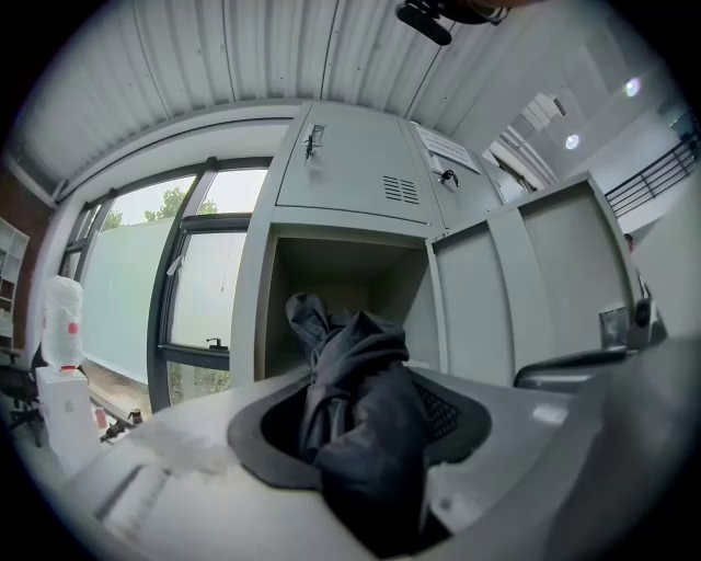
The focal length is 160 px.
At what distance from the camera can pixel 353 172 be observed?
0.858 feet

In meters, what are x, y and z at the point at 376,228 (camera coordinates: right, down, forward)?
(0.034, -0.079, 0.237)

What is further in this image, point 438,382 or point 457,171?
point 457,171

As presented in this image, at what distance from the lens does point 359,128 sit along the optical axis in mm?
312

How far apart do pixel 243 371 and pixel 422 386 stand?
6.99 inches

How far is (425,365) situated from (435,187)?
350mm

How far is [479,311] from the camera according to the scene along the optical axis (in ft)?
0.61

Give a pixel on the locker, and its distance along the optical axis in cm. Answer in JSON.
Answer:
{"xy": [328, 263], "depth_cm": 42.4}

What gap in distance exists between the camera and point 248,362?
0.503 ft

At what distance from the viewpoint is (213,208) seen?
3.098ft

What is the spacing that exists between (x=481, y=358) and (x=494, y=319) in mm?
54

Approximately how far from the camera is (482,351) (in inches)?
6.77

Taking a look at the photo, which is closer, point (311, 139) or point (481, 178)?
point (311, 139)

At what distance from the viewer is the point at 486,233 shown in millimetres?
181

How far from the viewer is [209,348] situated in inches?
27.24

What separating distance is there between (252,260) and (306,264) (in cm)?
24.8

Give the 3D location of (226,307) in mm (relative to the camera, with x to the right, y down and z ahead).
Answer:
(-691, 140, 768)

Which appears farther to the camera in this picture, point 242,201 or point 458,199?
point 242,201

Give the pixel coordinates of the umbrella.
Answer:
(356, 361)
